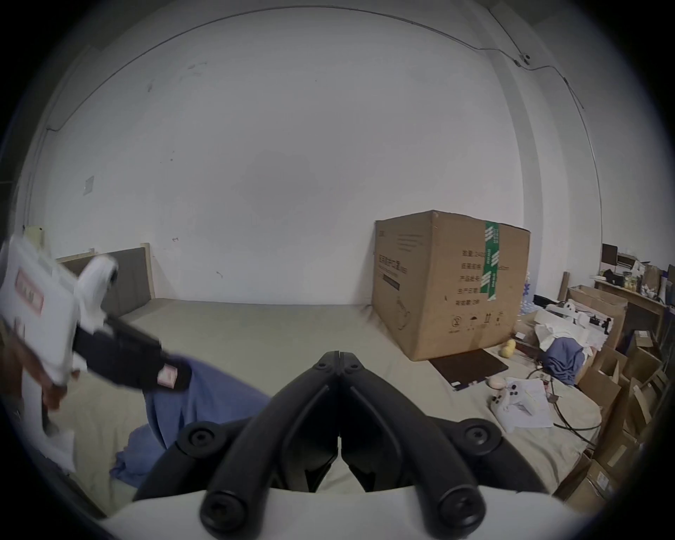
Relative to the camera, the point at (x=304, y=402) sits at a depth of 6.6 centimeters.
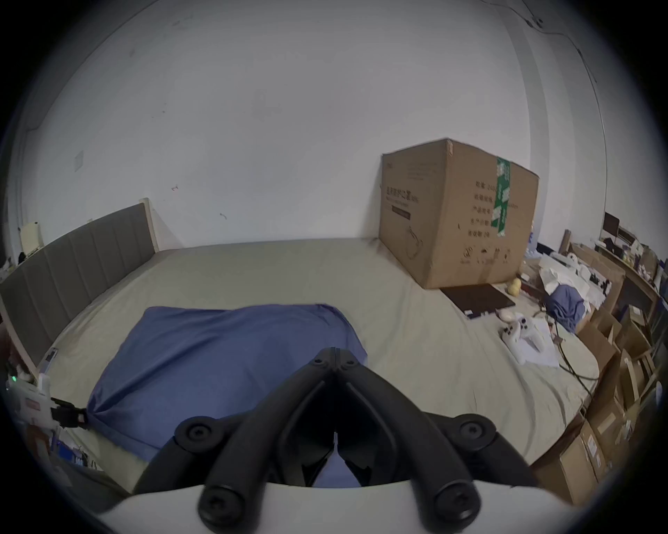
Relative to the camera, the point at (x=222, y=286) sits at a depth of 62.4 centimeters.
